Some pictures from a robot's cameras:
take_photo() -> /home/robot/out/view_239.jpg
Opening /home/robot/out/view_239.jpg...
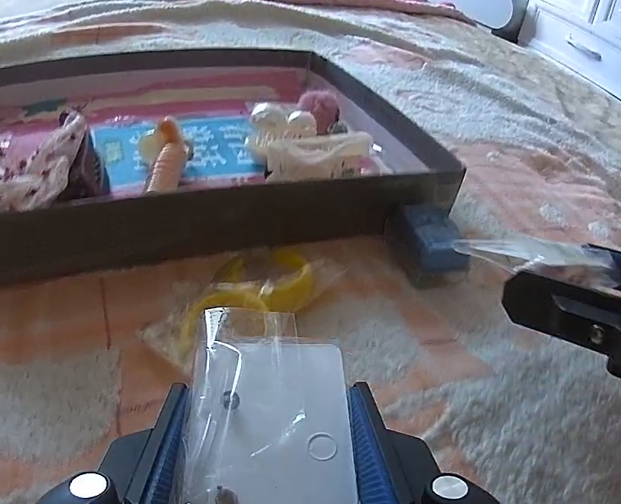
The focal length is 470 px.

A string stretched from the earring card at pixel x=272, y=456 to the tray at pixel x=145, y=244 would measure 132 mm.
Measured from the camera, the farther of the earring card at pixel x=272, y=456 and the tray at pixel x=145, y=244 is the tray.
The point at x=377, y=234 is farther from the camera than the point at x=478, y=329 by 48 mm.
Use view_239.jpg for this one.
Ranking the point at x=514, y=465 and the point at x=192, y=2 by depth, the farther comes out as the point at x=192, y=2.
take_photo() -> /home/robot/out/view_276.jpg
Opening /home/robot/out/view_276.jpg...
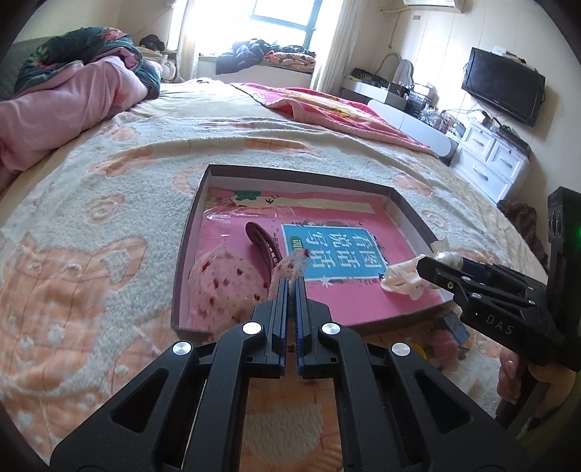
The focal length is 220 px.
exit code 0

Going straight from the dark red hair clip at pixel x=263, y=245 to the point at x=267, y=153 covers 264 mm.
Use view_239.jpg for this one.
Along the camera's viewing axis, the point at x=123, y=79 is 351 mm out.
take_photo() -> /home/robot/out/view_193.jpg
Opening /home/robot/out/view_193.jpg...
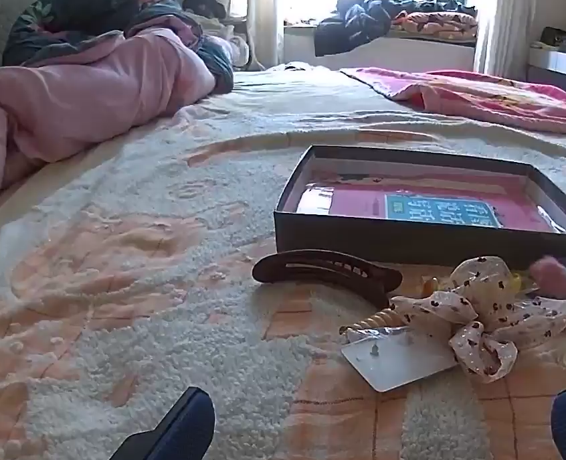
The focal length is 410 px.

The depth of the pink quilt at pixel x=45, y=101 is 657 mm.
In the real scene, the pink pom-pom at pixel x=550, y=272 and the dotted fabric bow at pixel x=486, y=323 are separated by 87 mm, point to point.
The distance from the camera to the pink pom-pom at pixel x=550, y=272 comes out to 258 mm.
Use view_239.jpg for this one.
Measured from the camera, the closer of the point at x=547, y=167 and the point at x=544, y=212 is the point at x=544, y=212.
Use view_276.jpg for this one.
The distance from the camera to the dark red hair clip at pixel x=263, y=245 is 212 mm.
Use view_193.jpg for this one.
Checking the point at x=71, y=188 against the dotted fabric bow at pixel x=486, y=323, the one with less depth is the dotted fabric bow at pixel x=486, y=323.
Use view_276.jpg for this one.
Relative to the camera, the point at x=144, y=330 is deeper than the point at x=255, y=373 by 71 mm.
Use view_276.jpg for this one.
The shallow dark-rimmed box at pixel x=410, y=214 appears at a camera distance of 310 mm.
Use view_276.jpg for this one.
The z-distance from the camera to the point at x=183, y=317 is 128 mm.
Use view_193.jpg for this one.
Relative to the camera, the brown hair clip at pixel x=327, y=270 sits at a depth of 300 mm.
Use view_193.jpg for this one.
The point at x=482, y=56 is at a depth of 2526 mm.
